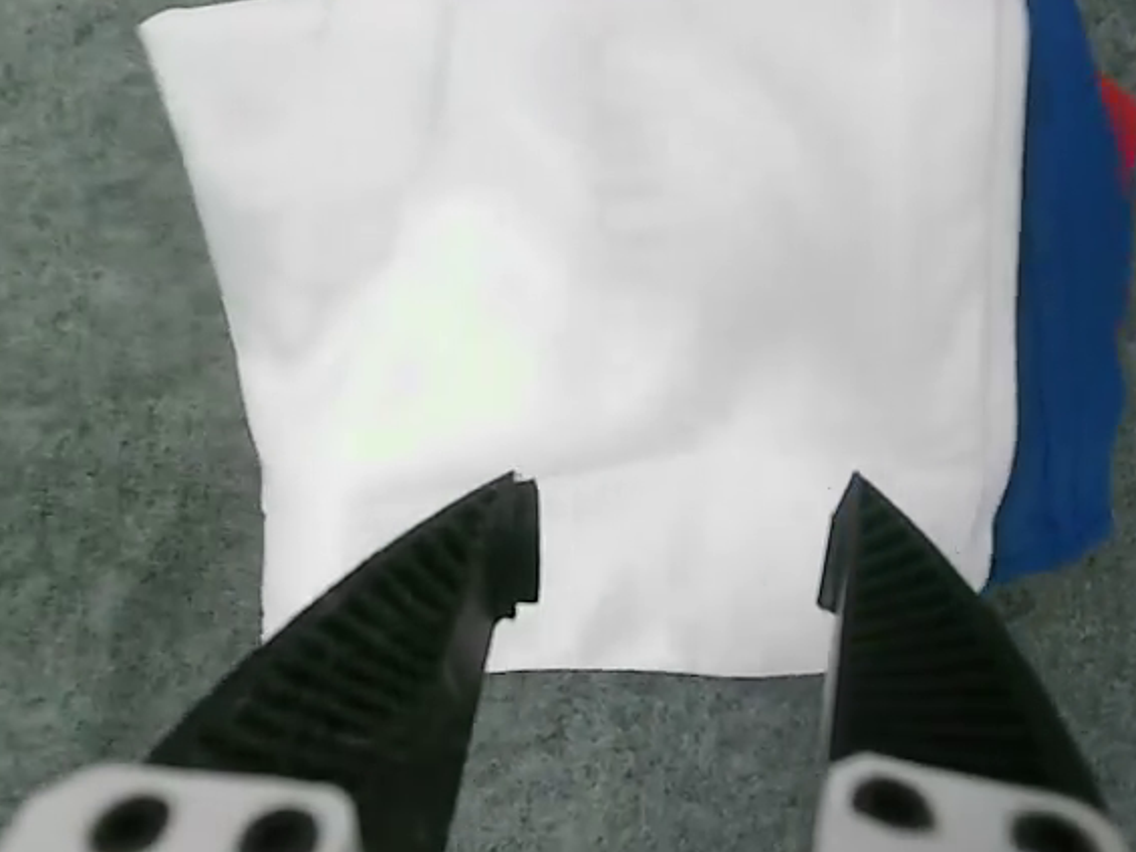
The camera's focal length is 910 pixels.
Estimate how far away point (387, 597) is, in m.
0.10
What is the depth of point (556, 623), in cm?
19.9
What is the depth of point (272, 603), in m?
0.21
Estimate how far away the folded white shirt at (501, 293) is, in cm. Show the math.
Actual span: about 16.9 cm
Edges: (222, 293), (1016, 293)
Span in the image = 1016 - 222 = 794 px
Distance = focal length * actual span / span in the image = 910 * 16.9 / 794 = 19.4 cm
